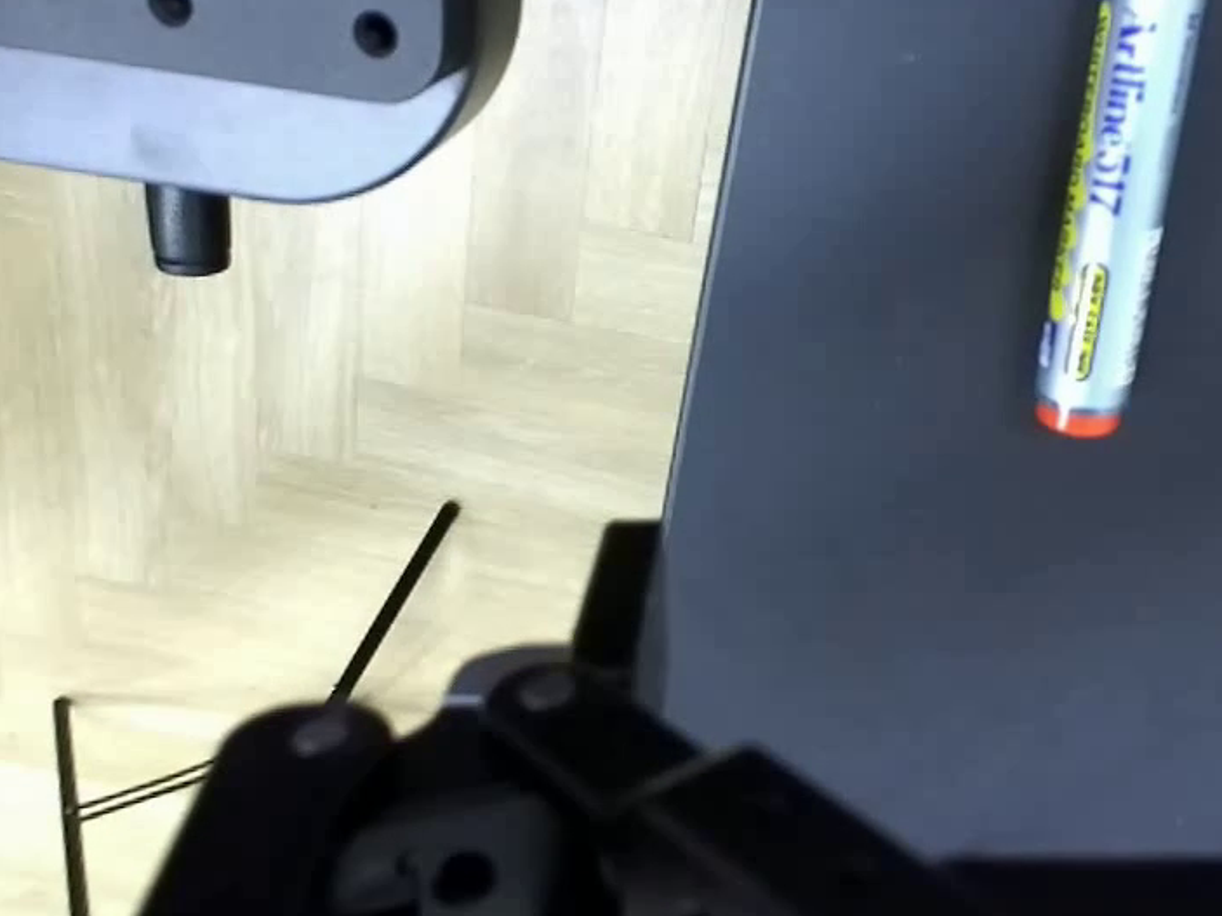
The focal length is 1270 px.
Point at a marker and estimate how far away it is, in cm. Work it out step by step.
Position in the image: (1129, 193)
Endpoints: (1086, 98), (1180, 115)
Size in the image = sqrt((1180 - 1086)**2 + (115 - 98)**2) = 96 px
Physical size ~ 1.7 cm
Distance = focal length * physical size / size in the image = 1270 * 1.7 / 96 = 22.5 cm
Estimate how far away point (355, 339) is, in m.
1.102
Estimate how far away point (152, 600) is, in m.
1.246
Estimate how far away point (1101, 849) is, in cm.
33.4
